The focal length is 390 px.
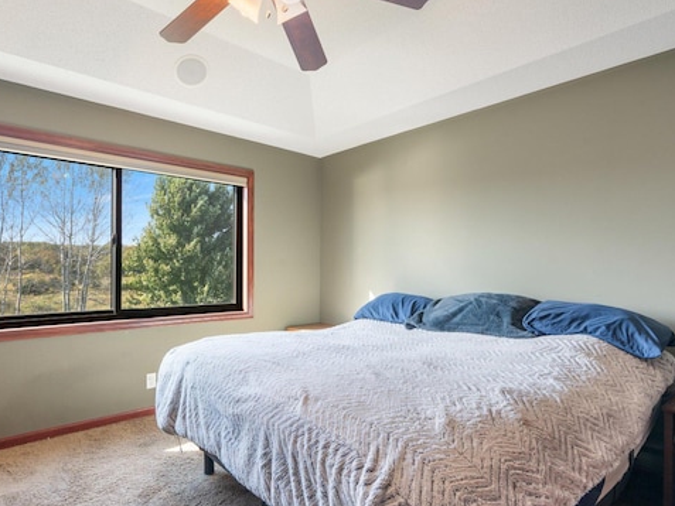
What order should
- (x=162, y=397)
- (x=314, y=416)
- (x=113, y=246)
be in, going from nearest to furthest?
1. (x=314, y=416)
2. (x=162, y=397)
3. (x=113, y=246)

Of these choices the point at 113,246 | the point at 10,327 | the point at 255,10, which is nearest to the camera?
the point at 255,10

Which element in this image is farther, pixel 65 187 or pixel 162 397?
pixel 65 187

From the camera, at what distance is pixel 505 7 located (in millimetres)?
2208

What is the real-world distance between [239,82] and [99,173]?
1.26 metres

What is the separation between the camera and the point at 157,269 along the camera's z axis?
3.22 metres

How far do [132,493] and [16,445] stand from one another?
1107mm

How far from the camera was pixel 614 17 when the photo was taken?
204 cm

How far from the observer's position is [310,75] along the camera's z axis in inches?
127

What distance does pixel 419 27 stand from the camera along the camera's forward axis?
250 cm

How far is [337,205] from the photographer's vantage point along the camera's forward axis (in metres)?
4.15

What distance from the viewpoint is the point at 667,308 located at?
2245 mm

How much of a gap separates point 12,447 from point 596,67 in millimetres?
4267

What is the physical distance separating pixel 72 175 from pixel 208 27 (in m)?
1.45

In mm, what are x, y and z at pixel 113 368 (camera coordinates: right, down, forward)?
(-1687, 870, 2854)

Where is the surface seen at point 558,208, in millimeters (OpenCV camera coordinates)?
(1455, -291, 2671)

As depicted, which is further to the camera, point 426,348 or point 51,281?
point 51,281

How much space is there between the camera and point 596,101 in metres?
2.54

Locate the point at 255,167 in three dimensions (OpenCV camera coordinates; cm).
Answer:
(-79, -81, 374)

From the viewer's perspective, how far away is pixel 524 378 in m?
1.44

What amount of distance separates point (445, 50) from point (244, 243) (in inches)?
89.9

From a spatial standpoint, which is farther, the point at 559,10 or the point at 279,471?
the point at 559,10

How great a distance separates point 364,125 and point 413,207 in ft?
2.67
